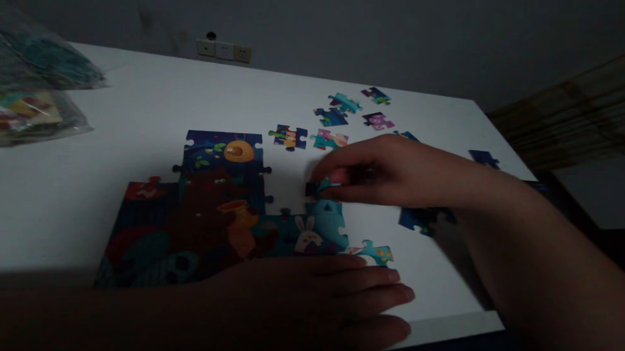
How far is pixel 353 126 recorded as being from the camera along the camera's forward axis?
1.038ft

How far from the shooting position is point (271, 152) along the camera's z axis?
243 mm

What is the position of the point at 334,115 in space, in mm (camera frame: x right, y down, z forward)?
(33, -125, 315)

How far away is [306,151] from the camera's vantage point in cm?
26.1

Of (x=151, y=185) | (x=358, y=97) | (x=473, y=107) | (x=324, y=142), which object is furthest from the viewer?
(x=473, y=107)

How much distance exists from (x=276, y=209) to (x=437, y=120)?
1.219ft

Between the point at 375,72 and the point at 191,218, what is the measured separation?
4.709 ft

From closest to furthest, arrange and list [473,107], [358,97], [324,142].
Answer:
[324,142] → [358,97] → [473,107]

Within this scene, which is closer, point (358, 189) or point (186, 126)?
point (358, 189)

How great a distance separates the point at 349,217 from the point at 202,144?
8.03 inches

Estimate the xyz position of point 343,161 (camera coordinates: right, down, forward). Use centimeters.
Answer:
(2.8, -1.9, 19.5)

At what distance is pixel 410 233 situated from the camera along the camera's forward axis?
0.25 m

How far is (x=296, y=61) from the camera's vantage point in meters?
1.13

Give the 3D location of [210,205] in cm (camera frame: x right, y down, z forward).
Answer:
(-10.3, 4.0, 18.5)

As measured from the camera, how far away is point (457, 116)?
0.43m

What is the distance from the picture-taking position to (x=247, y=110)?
264 millimetres

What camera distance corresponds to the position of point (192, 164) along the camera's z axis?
0.651ft

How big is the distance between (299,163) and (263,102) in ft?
0.46

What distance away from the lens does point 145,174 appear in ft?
0.58

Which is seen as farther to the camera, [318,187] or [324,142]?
[324,142]

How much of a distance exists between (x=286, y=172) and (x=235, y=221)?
0.304 feet

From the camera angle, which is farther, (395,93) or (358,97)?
(395,93)

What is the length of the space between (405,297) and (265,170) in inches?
8.30
